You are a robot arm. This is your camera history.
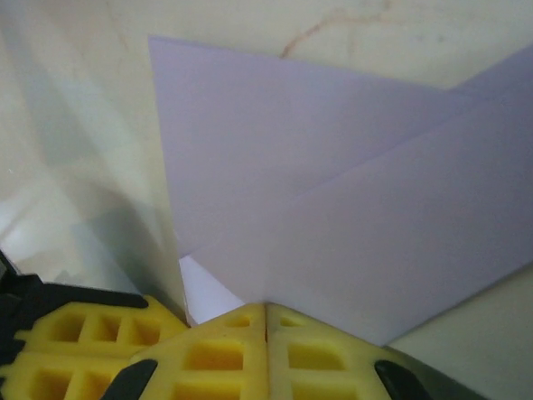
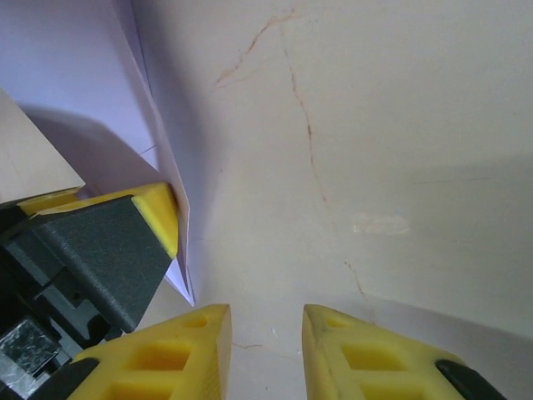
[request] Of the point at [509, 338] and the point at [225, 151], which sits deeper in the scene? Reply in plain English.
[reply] the point at [225, 151]
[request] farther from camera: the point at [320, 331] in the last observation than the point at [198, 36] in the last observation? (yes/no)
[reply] No.
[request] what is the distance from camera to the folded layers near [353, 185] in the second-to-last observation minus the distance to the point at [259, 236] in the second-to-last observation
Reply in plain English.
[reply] Around -0.024 m, I think.
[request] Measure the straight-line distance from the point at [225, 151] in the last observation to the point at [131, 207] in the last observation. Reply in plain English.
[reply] roughly 0.046 m
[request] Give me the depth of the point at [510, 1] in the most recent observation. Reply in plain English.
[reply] Approximately 0.069 m.
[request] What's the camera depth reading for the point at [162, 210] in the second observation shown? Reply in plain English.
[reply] Looks like 0.164 m.
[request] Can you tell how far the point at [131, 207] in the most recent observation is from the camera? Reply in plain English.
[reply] About 0.148 m from the camera.
